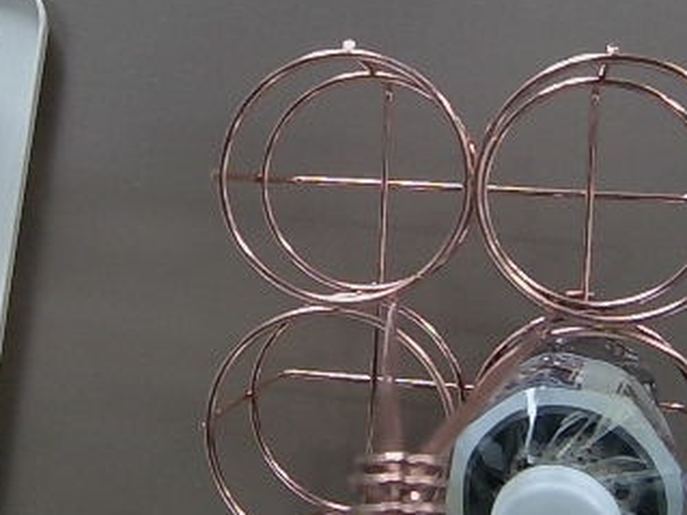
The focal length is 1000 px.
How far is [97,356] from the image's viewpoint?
49.0cm

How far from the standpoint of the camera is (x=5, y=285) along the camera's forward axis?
0.490 metres

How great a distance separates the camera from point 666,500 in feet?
0.886

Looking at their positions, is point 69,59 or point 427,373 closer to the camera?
point 427,373

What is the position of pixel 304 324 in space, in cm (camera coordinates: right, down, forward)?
(-1.9, 3.2, 48.2)

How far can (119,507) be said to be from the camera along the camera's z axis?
48.1cm

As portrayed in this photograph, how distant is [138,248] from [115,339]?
4.6 cm

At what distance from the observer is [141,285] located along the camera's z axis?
49.2cm

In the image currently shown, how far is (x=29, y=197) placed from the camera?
0.504 m

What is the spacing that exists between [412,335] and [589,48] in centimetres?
16.1

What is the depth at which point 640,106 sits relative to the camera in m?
0.477

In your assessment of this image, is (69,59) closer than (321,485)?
No

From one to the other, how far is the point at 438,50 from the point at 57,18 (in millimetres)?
199

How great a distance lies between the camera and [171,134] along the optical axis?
50.0 centimetres

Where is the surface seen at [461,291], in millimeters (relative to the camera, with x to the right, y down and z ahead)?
(56, 16, 477)

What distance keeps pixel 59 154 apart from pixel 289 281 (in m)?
0.137

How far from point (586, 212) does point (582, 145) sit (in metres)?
0.032

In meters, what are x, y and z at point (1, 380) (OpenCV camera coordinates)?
(-0.170, 0.061, 0.494)

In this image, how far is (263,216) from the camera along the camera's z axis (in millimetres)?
491

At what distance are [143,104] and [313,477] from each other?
0.202 meters
